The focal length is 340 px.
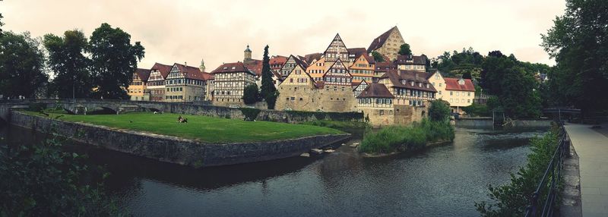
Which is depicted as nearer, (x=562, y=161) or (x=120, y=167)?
(x=562, y=161)

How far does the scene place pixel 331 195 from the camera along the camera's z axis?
25938 millimetres

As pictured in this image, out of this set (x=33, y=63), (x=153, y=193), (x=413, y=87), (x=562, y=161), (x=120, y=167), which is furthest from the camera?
(x=413, y=87)

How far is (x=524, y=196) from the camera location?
1331 centimetres

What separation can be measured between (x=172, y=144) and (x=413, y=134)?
32.0m

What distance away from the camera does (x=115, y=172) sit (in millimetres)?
30594

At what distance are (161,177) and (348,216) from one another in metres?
17.6

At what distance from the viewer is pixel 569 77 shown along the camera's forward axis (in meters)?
33.7

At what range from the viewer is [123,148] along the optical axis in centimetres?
3872

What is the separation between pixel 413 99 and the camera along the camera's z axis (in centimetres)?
7975

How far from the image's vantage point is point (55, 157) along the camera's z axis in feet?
24.5

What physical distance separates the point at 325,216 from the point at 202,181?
41.4 feet

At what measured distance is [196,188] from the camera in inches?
1069

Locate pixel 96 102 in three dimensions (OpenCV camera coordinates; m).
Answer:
(-37.69, -1.17, 60.81)

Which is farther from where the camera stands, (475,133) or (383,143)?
(475,133)

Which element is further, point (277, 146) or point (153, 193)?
point (277, 146)

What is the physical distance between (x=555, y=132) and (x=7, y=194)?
3252 centimetres

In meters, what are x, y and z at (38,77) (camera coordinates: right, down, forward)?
(-51.38, -6.10, 64.88)

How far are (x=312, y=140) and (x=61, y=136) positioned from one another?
38703mm

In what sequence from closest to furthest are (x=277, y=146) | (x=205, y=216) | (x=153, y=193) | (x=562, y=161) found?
(x=562, y=161), (x=205, y=216), (x=153, y=193), (x=277, y=146)

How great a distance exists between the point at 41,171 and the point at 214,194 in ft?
61.7

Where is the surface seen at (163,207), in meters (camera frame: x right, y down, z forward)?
(-9.61, 6.76, 22.88)

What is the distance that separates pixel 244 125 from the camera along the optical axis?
49.5 m
